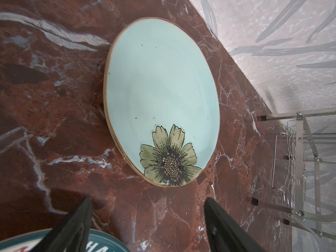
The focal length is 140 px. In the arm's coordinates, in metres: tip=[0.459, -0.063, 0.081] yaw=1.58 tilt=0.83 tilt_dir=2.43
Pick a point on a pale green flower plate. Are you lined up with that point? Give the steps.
Pale green flower plate: at (162, 92)
Where the gripper would land, going straight down: (109, 184)
Error right in the image ~ 0.063 m
Error up in the image ~ 0.102 m
Image right, in the arm's axes = (cos(yaw), sin(yaw)) = (cos(1.58), sin(1.58)) = (-0.009, 1.000)
Image up, in the arm's axes = (-sin(yaw), cos(yaw)) = (-1.000, -0.009)
Move = error right * image right + error up * image up = 0.063 * (-0.009, 1.000) + 0.102 * (-1.000, -0.009) = (-0.103, 0.062) m
New position = tip + move = (0.459, -0.063) + (-0.103, 0.062) = (0.356, -0.001) m
Distance to move = sqrt((-0.103)**2 + 0.062**2) = 0.120 m
Lined up (within 0.02 m)? 0.120 >= 0.02, so no
